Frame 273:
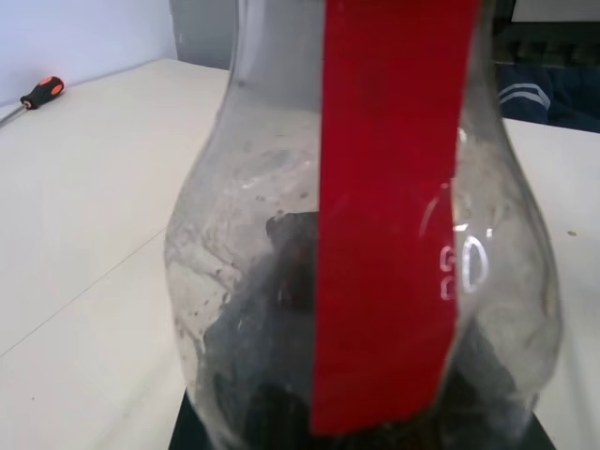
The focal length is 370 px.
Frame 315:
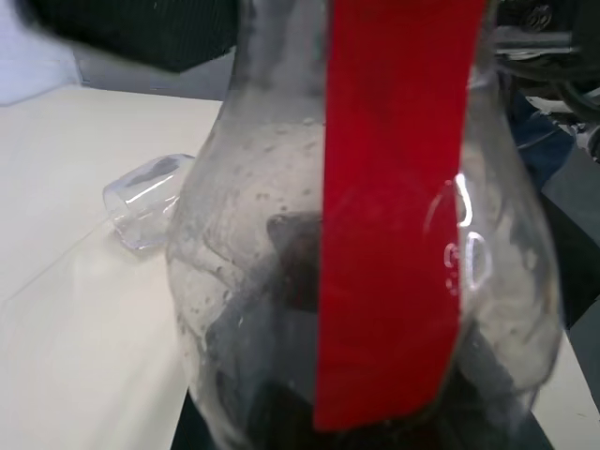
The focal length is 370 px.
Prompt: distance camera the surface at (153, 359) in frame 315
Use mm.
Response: around 230 millimeters

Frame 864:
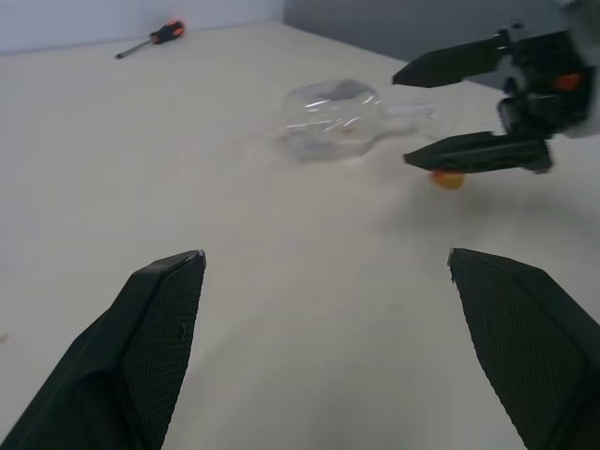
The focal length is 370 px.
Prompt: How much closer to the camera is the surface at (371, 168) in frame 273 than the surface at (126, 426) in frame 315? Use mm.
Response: 112 millimeters

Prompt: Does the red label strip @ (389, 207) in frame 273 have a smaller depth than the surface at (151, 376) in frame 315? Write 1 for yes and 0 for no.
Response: 1

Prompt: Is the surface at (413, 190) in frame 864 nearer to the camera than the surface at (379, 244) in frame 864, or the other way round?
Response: the surface at (379, 244) in frame 864

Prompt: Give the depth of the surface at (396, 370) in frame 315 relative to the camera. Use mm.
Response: around 71 millimeters

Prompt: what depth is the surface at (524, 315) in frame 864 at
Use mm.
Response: around 70 millimeters

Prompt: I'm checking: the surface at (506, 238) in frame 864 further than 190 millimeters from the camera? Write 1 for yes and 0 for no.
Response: 1

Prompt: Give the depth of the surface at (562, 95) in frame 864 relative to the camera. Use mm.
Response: around 218 millimeters

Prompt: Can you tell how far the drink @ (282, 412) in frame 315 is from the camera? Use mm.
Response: around 71 millimeters

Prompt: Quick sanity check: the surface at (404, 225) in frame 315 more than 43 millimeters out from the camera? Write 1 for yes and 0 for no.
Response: 1

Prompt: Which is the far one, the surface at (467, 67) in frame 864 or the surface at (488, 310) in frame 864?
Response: the surface at (467, 67) in frame 864

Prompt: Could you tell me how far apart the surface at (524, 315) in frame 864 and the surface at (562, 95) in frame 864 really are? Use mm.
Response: around 209 millimeters

